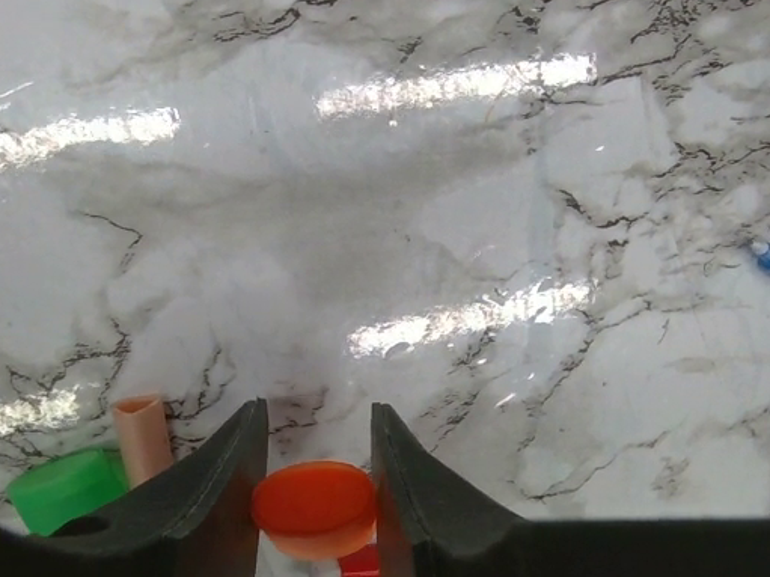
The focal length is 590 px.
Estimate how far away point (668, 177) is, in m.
0.18
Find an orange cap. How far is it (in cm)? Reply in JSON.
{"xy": [314, 508], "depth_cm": 12.4}
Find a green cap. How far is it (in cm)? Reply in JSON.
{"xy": [56, 493], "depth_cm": 14.7}
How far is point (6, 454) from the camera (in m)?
0.15
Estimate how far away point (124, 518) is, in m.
0.08
